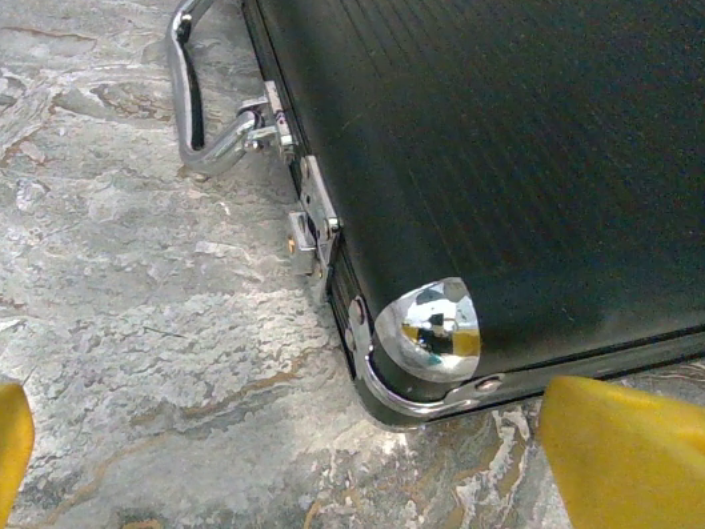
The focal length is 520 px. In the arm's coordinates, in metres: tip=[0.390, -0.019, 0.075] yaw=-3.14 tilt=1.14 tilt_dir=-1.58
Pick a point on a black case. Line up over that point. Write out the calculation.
Black case: pixel (493, 89)
Spot straight below the gripper: (282, 482)
Offset right in the picture ≈ 0.056 m
Offset up in the picture ≈ 0.080 m
Picture right, in the arm's axes = (cos(yaw), sin(yaw)) = (cos(-3.14), sin(-3.14)) = (-1.000, -0.002)
Picture up, in the arm's axes = (-sin(yaw), cos(yaw)) = (0.002, -1.000)
Move = offset right * picture right + offset up * picture up = 0.056 * (-1.000, -0.002) + 0.080 * (0.002, -1.000) = (-0.056, -0.080) m
New position = tip + move = (0.390, -0.019) + (-0.056, -0.080) = (0.334, -0.099) m
Distance to move = sqrt((-0.056)^2 + (-0.080)^2) = 0.098 m
Already lined up (within 0.02 m)? 0.098 >= 0.02, so no
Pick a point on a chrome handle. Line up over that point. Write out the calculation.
Chrome handle: pixel (184, 92)
Spot straight below the gripper: (282, 482)
Offset right in the picture ≈ -0.040 m
Offset up in the picture ≈ 0.143 m
Picture right, in the arm's axes = (cos(yaw), sin(yaw)) = (cos(-3.14), sin(-3.14)) = (-1.000, -0.002)
Picture up, in the arm's axes = (-sin(yaw), cos(yaw)) = (0.002, -1.000)
Move = offset right * picture right + offset up * picture up = -0.040 * (-1.000, -0.002) + 0.143 * (0.002, -1.000) = (0.040, -0.143) m
New position = tip + move = (0.390, -0.019) + (0.040, -0.143) = (0.430, -0.162) m
Distance to move = sqrt(0.040^2 + (-0.143)^2) = 0.148 m
Already lined up (within 0.02 m)? 0.148 >= 0.02, so no
